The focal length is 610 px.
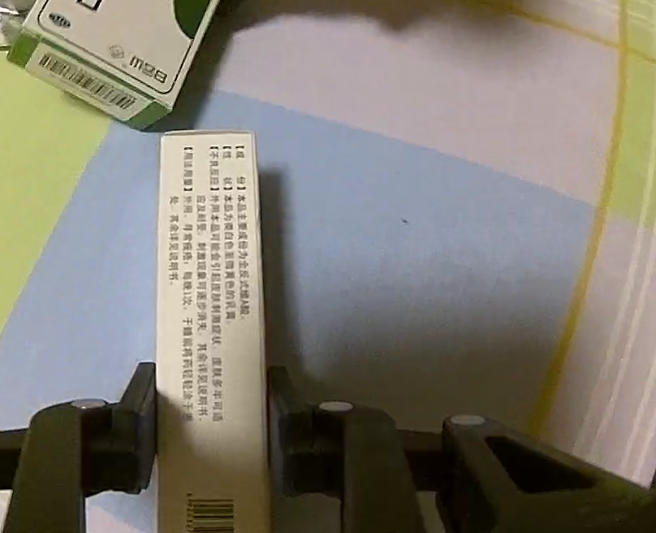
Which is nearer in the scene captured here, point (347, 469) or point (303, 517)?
point (347, 469)

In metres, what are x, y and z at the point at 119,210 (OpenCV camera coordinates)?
(-0.070, -0.019, 0.197)

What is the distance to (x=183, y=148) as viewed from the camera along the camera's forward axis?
6.33 inches

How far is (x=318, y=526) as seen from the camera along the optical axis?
6.40 inches

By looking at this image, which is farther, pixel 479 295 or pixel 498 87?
pixel 498 87

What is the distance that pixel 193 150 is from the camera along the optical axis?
0.528 feet

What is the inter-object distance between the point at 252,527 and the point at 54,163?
146mm

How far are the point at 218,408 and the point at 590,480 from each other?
0.093 metres

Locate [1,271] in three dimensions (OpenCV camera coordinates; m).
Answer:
(-0.115, 0.003, 0.192)

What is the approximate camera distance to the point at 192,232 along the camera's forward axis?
156 millimetres

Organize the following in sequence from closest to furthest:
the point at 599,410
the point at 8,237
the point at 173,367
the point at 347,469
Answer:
the point at 347,469
the point at 173,367
the point at 599,410
the point at 8,237

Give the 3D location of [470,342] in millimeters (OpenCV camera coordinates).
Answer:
(43, 23, 179)

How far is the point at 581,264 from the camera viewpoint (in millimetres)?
184

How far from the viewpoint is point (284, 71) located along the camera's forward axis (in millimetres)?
209

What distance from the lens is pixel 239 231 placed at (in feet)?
0.515

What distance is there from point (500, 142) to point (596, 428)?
0.319 ft

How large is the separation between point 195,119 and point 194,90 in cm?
1.3

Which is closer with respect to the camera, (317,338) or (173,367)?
(173,367)

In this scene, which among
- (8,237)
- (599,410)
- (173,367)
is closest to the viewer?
(173,367)

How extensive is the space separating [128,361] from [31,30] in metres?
0.107

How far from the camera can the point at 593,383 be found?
17.3cm

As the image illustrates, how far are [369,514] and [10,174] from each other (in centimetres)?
19.2

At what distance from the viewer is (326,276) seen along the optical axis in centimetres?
18.6
